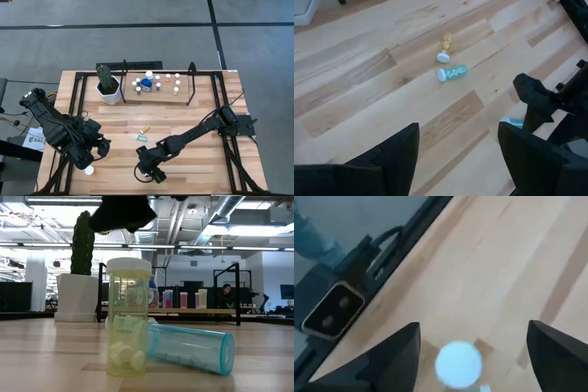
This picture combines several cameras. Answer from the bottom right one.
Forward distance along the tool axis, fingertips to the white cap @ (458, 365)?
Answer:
1.9cm
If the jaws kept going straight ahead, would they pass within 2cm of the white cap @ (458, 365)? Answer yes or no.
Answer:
no
